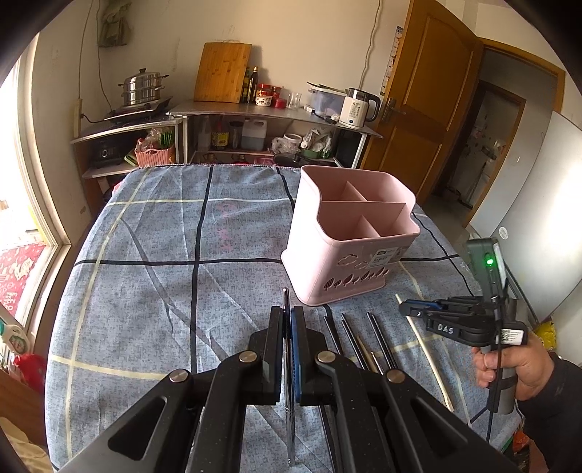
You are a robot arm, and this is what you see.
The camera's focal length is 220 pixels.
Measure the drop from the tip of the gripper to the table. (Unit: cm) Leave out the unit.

11.7

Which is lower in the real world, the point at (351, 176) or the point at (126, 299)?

point at (126, 299)

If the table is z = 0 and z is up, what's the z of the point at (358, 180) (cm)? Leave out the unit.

12.0

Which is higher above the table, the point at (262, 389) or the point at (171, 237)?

point at (262, 389)

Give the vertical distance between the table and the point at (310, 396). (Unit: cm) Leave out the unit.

15.6

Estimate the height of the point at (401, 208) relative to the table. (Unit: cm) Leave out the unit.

10.9

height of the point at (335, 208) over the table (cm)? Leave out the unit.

11.0

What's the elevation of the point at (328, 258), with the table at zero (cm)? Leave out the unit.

8.0

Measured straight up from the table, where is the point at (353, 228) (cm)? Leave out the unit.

8.1

